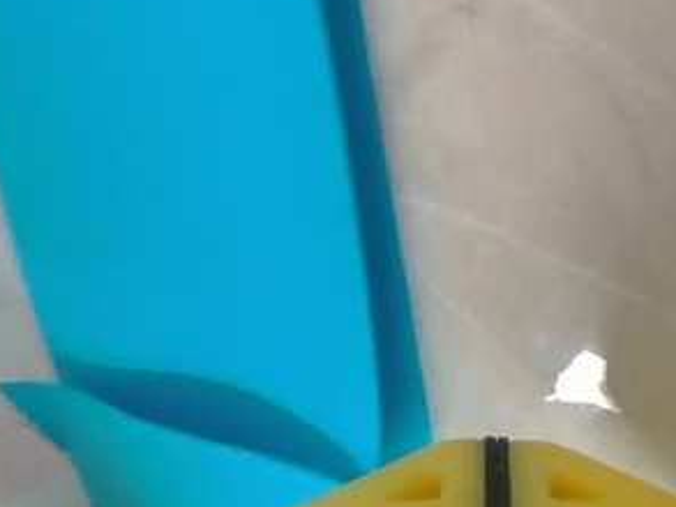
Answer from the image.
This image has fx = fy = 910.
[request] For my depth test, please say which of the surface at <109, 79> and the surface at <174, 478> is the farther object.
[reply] I think the surface at <174, 478>.
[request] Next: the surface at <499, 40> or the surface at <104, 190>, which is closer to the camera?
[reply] The surface at <499, 40> is closer.
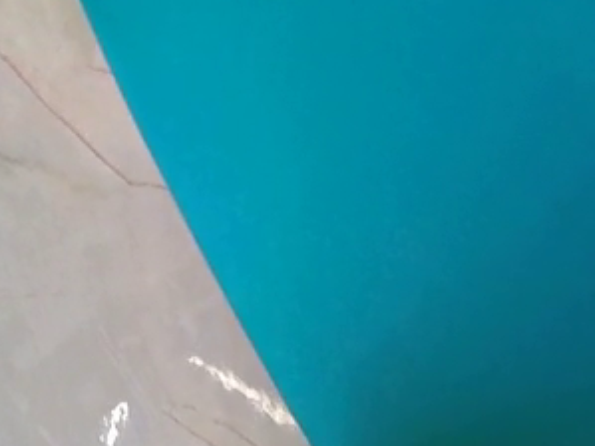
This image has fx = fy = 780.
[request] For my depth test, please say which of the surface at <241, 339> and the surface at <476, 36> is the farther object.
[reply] I think the surface at <241, 339>.
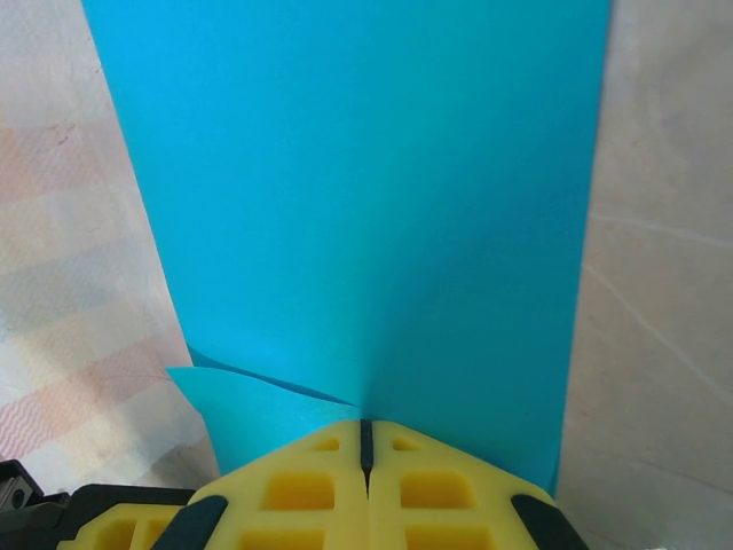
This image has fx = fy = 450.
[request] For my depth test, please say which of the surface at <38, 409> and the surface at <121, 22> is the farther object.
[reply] I think the surface at <38, 409>.
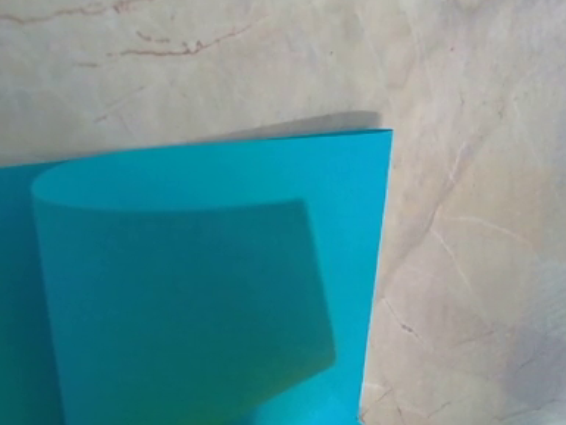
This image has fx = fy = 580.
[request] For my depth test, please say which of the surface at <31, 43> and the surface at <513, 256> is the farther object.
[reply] I think the surface at <513, 256>.
